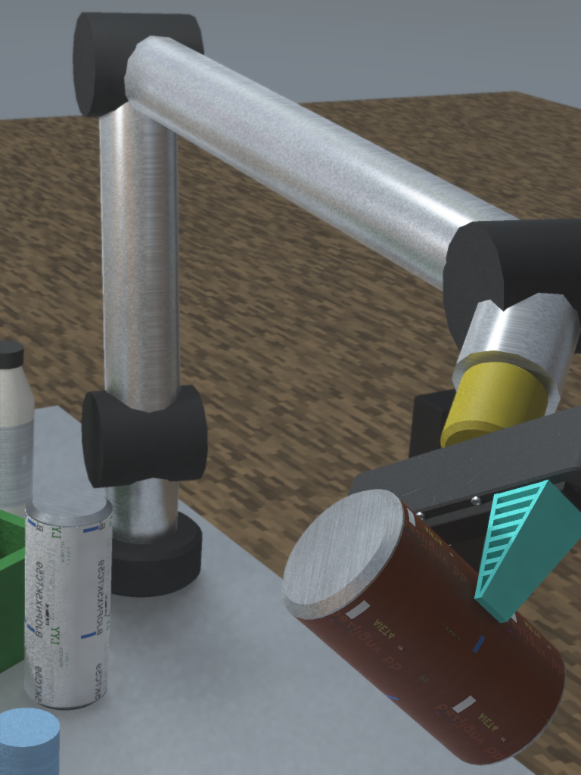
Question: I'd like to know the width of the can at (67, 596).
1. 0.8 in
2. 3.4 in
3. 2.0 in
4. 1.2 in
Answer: 3. 2.0 in

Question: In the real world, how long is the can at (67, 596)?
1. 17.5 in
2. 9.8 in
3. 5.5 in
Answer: 3. 5.5 in

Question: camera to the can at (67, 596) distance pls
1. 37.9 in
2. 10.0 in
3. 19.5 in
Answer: 1. 37.9 in

